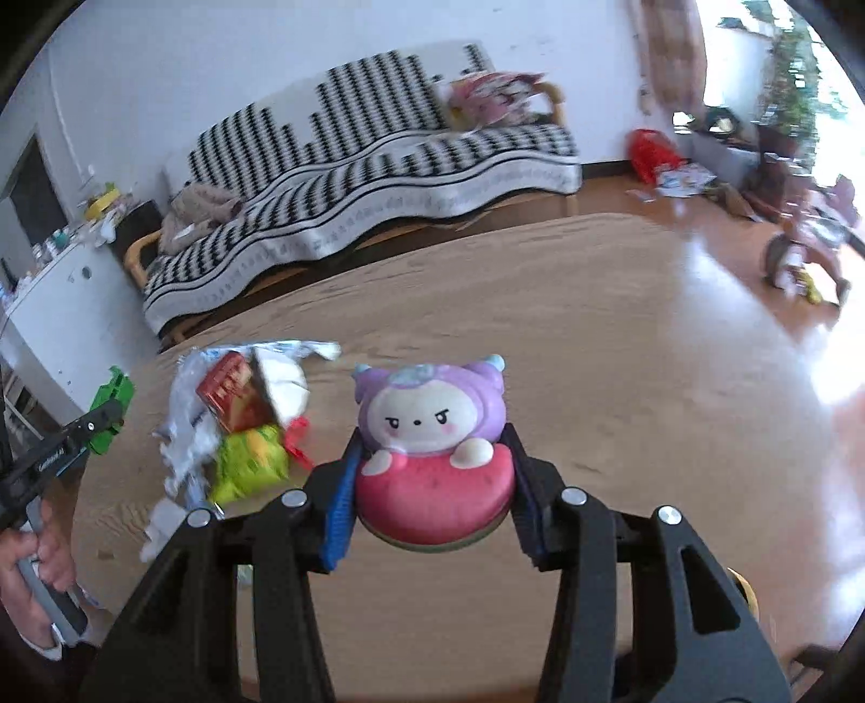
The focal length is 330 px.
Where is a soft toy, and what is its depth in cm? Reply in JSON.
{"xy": [433, 486], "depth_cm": 8.5}
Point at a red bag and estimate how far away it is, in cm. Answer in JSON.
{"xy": [653, 154], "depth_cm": 141.4}
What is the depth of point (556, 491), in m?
0.079
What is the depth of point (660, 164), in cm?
143.2
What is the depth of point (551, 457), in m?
0.241
